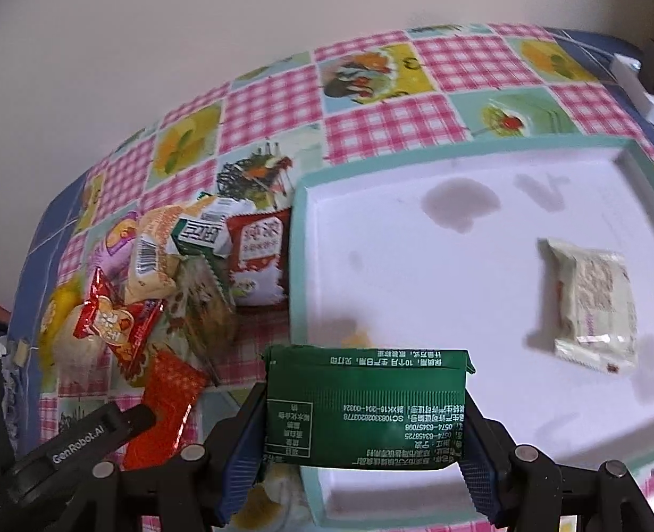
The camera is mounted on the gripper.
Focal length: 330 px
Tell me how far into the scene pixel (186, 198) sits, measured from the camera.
That's 12.9 in.

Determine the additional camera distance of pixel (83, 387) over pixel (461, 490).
Pixel (83, 387) sits 5.0 in further back.

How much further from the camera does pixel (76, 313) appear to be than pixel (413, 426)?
Around 6.6 in, I think.

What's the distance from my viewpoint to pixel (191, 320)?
Around 8.6 in.

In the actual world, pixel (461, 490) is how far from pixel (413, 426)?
About 4.1 in, straight-line.

